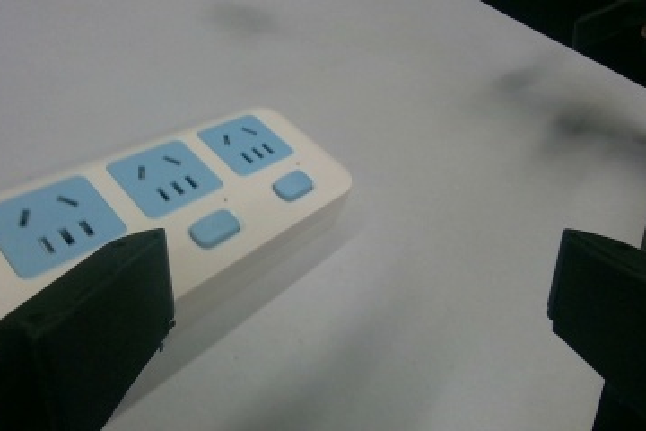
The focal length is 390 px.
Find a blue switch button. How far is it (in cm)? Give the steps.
Position in the image: (218, 227)
Edges: (194, 238), (236, 218)
Size in the image = √((236 - 194)² + (238 - 218)²) = 47 px
Real size ≈ 1.8 cm
Distance from the camera = focal length × real size / size in the image = 390 × 1.8 / 47 = 14.9 cm
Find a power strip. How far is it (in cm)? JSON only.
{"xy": [234, 184], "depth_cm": 16.7}
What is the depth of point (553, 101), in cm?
38.2
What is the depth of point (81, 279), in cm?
6.5
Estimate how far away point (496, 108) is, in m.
0.340
